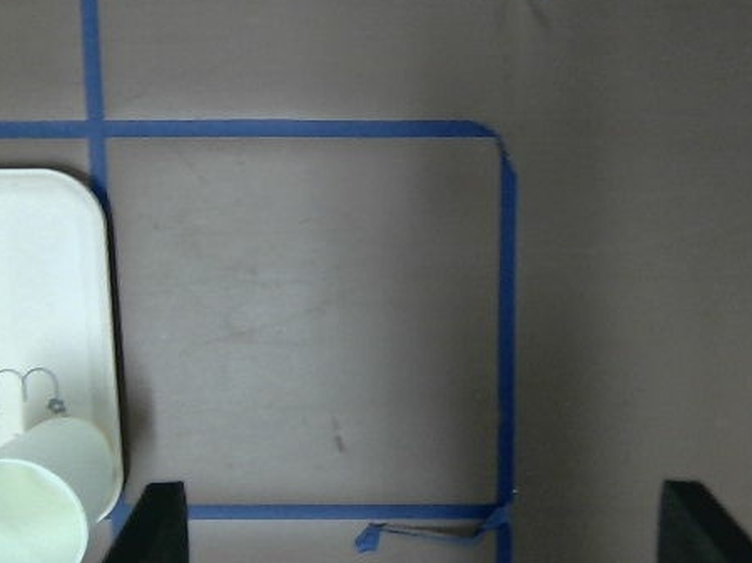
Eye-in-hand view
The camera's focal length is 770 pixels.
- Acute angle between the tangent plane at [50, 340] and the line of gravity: 89 degrees
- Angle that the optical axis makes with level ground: 78 degrees
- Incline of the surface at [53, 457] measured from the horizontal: 82 degrees
